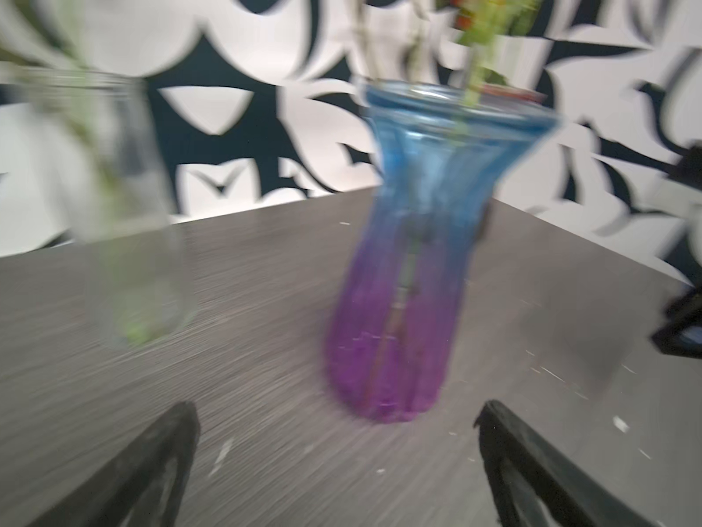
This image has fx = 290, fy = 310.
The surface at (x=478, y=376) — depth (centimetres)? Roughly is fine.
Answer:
30
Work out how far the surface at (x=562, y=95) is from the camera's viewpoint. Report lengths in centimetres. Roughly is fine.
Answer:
61
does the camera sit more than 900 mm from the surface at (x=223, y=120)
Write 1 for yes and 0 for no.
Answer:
0
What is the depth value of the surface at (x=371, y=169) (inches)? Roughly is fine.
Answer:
27
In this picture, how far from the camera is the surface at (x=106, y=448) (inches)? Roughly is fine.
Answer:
8
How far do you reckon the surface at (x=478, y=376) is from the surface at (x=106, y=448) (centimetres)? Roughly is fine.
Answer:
31
